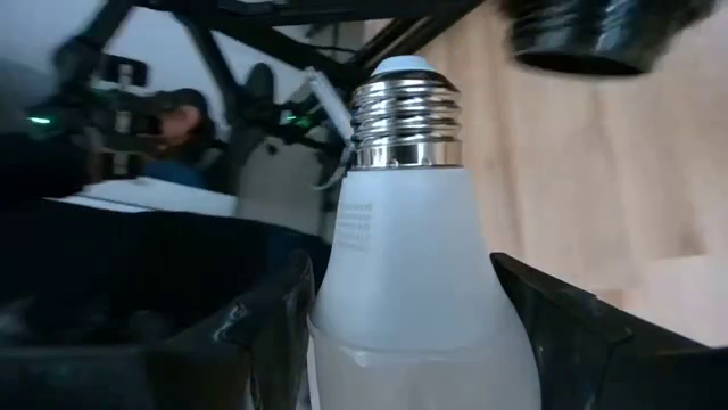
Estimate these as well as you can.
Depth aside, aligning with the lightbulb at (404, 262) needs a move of 0.3 cm to the left and 1.7 cm up.
